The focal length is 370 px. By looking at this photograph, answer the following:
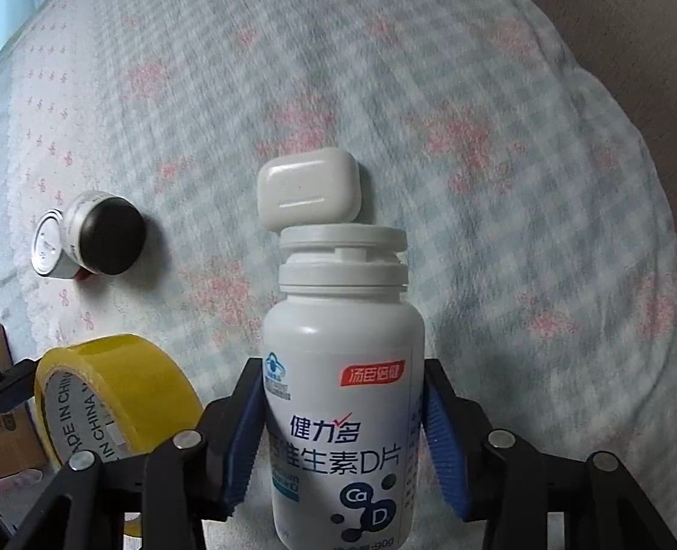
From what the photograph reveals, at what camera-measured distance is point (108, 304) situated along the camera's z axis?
0.223m

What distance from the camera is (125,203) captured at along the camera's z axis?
19.6 centimetres

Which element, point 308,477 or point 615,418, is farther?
point 615,418

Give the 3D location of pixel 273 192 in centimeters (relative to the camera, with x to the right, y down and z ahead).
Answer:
(-3.2, -4.1, 17.9)

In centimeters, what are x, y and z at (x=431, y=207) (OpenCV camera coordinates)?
(4.5, -3.2, 17.3)

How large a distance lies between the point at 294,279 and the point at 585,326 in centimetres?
14.9

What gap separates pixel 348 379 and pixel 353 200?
0.354 ft

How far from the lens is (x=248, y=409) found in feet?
0.288

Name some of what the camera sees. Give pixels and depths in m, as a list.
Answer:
- white vitamin bottle (343,406): 0.081 m

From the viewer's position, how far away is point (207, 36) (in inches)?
8.32

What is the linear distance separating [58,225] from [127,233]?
0.209 ft

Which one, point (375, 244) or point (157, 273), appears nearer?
point (375, 244)

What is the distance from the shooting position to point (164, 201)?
0.212 m

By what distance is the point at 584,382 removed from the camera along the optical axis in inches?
5.94

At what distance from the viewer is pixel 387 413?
0.274 ft

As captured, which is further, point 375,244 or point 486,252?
point 486,252

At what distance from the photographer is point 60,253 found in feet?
0.642

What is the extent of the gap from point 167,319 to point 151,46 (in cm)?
21.5
